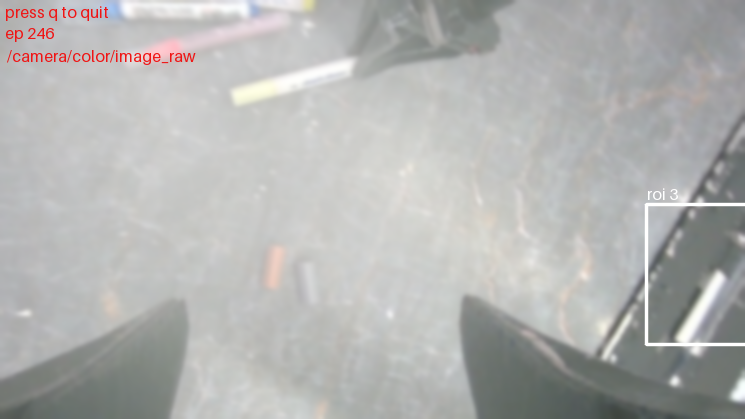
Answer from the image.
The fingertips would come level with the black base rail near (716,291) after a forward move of 13.3 centimeters.
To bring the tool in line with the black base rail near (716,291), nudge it right.
